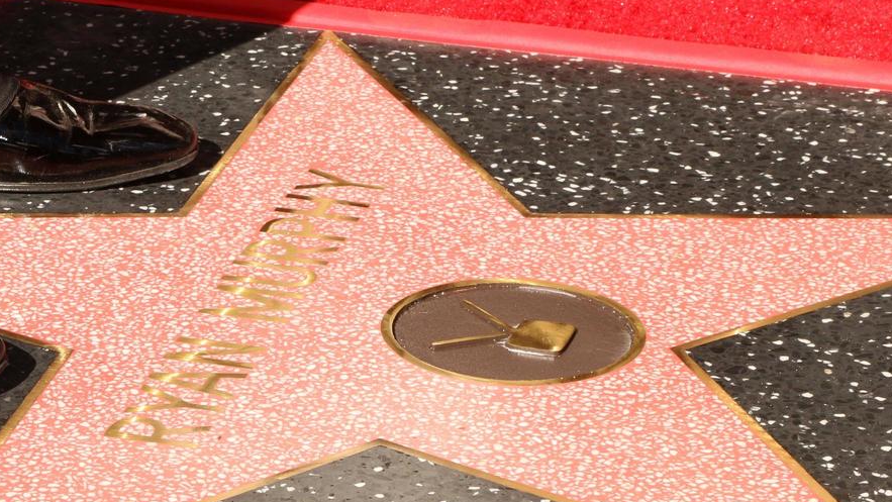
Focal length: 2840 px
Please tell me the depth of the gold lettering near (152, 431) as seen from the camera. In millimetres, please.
1663 mm

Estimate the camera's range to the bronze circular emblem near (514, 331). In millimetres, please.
1749 mm

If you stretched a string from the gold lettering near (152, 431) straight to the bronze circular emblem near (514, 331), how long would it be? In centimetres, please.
24.5 cm

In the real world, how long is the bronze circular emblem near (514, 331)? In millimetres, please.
161 mm

